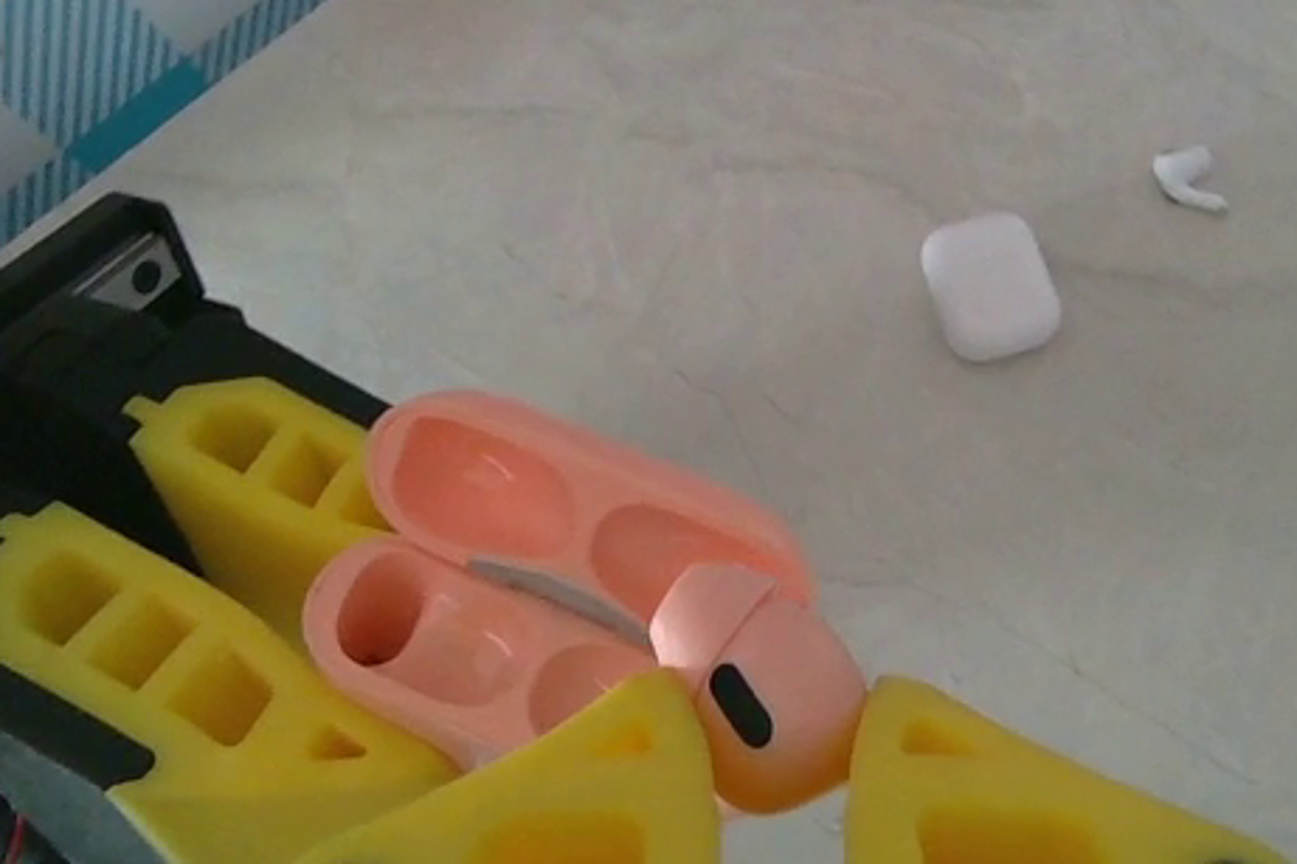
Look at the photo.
### If you kept only the pixel columns with index below width / 2, would the white case located at (991, 285) still be visible?
No

### Would the white case located at (991, 285) take up more room on the table than the salmon-pink earbud located at (772, 690)?
Yes

### After a quarter turn clockwise of the image, which of the white earbud located at (1185, 178) or the salmon-pink earbud located at (772, 690) lies closer to the right edge?
The white earbud

### If a sheet slid horizontally across the camera's lens and covered the white earbud located at (1185, 178) before the salmon-pink earbud located at (772, 690), which side did it come in from, right or left?
Right

